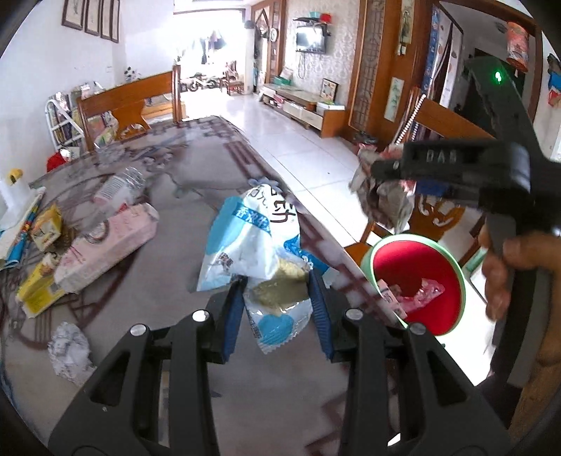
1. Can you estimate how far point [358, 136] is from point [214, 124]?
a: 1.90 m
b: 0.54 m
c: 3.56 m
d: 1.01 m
a: 1.90 m
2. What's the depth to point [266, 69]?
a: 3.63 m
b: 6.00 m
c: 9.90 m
a: 3.63 m
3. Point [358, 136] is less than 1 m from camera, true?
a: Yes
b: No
b: No
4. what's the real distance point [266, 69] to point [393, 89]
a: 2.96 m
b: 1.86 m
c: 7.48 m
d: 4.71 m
a: 2.96 m
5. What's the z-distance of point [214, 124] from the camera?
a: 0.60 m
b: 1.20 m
a: 0.60 m
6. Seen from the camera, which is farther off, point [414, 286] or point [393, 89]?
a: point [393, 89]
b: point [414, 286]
a: point [393, 89]
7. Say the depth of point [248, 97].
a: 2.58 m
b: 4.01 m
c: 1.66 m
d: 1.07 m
b: 4.01 m
